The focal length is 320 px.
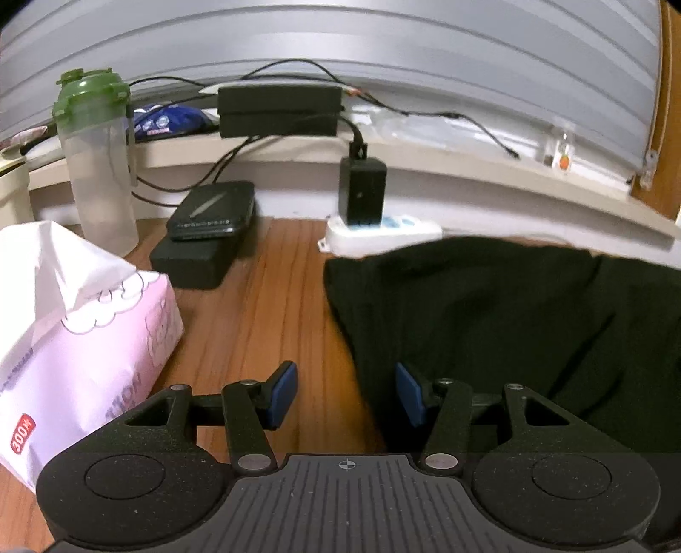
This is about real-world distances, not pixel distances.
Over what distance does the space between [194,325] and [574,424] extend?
0.24m

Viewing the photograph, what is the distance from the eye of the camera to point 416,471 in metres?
0.06

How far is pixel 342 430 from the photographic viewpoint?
17.1 cm

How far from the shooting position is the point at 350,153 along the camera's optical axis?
0.973 ft

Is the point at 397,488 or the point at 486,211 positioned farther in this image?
the point at 486,211

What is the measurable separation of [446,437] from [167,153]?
38.1 centimetres

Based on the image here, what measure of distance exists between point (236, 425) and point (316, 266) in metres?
0.24

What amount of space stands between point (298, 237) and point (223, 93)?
0.605ft

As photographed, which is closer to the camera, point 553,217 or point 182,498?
point 182,498

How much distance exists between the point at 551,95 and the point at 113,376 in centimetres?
62.3

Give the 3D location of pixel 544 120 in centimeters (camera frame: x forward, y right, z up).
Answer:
(38.3, 31.3, 27.4)

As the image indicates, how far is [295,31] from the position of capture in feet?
1.01

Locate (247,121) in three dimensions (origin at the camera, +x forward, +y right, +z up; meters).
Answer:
(0.287, -0.105, 0.178)

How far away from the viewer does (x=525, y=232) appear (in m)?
0.43

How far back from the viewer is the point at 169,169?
317 millimetres

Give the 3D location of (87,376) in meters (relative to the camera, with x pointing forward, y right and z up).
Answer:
(0.117, -0.134, -0.043)

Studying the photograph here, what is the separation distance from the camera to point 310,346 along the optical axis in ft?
0.73

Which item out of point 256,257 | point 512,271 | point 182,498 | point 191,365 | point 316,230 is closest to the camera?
point 182,498

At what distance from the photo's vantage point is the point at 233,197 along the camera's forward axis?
29.8cm

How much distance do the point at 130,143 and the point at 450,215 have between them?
1.353 feet

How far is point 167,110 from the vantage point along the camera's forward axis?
0.30 meters

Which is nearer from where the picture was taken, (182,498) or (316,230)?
(182,498)

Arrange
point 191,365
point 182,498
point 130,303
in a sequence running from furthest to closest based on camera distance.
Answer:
point 191,365, point 130,303, point 182,498
